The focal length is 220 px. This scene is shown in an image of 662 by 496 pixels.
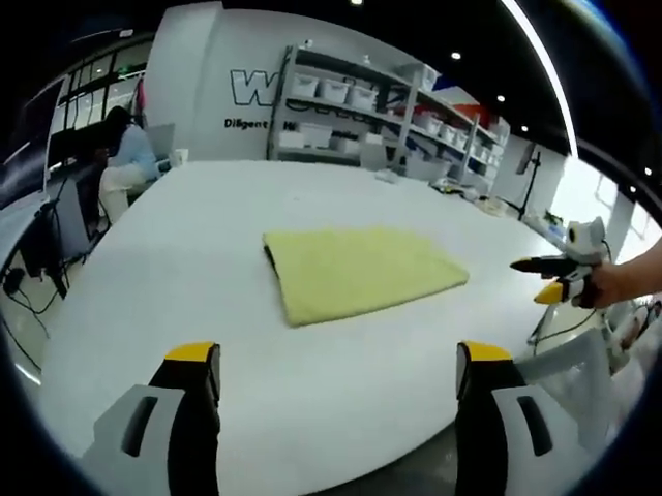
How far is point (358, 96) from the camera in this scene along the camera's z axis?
1.950 metres

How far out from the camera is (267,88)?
2020 millimetres

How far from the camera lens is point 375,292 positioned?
0.318 metres

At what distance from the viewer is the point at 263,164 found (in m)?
0.937

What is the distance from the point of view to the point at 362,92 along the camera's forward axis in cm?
193.2

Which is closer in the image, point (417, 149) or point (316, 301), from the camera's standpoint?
point (316, 301)

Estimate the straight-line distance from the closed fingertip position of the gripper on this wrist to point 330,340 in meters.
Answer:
0.123

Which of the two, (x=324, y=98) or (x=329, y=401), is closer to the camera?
(x=329, y=401)

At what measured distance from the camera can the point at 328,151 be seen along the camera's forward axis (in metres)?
2.198

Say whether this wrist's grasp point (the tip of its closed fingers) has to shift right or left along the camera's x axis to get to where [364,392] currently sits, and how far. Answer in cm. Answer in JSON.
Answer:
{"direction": "right", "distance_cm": 3.2}

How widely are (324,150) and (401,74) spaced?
1804 millimetres

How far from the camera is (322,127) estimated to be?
7.264ft

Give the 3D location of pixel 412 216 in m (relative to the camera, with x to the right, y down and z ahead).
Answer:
(0.249, -0.100, 0.678)

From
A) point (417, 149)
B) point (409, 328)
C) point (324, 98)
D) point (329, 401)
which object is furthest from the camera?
point (417, 149)

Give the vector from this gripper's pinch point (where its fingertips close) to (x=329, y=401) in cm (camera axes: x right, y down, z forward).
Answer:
(-0.3, 9.4, 4.5)

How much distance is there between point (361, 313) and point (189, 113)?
2.581m

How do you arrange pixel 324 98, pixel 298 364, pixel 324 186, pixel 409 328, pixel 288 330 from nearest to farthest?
1. pixel 298 364
2. pixel 288 330
3. pixel 409 328
4. pixel 324 186
5. pixel 324 98

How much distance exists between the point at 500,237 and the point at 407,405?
2.946 ft

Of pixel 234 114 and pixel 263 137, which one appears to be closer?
pixel 234 114

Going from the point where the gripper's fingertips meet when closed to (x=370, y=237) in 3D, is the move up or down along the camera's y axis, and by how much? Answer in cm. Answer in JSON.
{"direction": "up", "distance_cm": 7.2}

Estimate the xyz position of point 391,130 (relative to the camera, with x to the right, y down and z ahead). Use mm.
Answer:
(835, -1735, 2870)

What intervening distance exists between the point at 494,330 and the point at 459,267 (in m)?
0.178

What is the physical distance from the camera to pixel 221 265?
302mm

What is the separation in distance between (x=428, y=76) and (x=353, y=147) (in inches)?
63.00

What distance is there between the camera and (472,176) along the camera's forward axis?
3351mm

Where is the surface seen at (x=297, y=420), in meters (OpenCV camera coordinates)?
(-0.033, 0.152, 0.147)

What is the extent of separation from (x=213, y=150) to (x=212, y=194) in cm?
219.8
